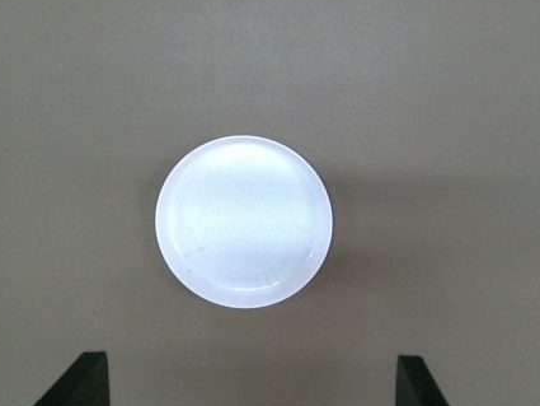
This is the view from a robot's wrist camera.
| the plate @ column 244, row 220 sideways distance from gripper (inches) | left by 1.3 |
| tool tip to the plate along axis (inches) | 14.4 |
